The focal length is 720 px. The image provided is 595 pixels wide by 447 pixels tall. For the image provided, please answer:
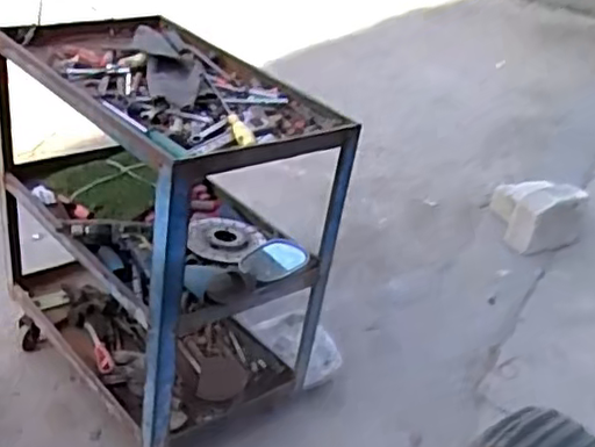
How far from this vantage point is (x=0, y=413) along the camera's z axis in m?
1.545

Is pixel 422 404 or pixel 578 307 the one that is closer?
pixel 422 404

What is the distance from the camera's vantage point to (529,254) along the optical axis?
2.358 m

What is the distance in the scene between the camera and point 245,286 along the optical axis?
1.465 metres

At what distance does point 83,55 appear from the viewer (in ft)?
4.853

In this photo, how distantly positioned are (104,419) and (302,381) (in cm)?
42.9

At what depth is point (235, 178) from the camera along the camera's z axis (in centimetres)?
283.5

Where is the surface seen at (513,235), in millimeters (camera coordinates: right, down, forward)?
(690, 39, 2333)

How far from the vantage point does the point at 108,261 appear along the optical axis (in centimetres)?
141.6

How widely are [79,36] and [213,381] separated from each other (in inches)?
30.56

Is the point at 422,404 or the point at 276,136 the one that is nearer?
the point at 276,136

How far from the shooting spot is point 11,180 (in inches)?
62.26

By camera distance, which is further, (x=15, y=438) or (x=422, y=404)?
(x=422, y=404)

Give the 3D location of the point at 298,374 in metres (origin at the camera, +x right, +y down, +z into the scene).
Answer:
(0.001, 0.327, 1.542)

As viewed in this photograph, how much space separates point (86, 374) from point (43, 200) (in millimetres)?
397

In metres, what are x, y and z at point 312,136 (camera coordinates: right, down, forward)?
(0.025, -0.149, 1.257)

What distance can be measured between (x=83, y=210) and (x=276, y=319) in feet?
1.545

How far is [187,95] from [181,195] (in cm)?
25.6

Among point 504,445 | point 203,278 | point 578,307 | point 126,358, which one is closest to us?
point 504,445

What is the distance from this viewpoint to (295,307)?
1.498 meters

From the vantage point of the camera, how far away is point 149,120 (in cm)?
123.4

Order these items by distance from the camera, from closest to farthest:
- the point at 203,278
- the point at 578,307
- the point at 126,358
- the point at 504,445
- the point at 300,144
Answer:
the point at 504,445 → the point at 300,144 → the point at 203,278 → the point at 126,358 → the point at 578,307

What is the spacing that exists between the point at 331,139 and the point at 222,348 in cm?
51.7
